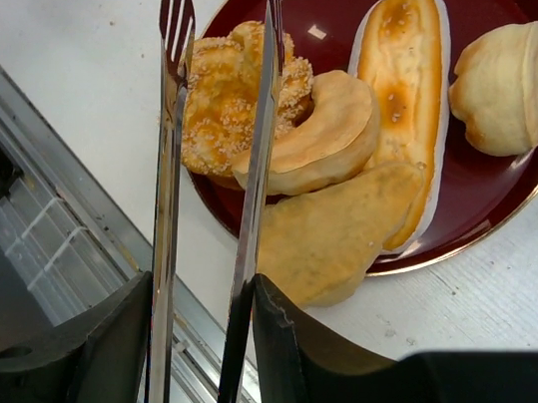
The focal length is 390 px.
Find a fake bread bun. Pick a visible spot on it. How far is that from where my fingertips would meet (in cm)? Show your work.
Where the fingertips would meet: pixel (202, 281), depth: about 14.9 cm
Fake bread bun: pixel (494, 90), depth: about 23.7 cm
Ahead = object depth - fingertip depth = 23.7 - 14.9 = 8.8 cm
Right of the fingertips: about 17.6 cm
Down from the fingertips: about -10.7 cm
Straight-line distance = sqrt(ahead^2 + right^2 + down^2) = sqrt(8.8^2 + 17.6^2 + (-10.7)^2) = 22.4 cm
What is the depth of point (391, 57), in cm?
28.3
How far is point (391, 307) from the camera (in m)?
0.31
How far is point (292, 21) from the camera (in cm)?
36.2
